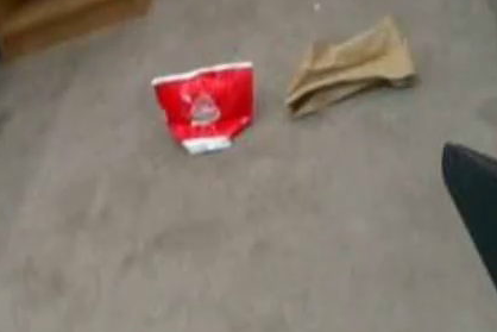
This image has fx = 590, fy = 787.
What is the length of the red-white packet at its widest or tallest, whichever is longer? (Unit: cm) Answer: 14 cm.
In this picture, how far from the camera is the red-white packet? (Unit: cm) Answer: 92 cm.
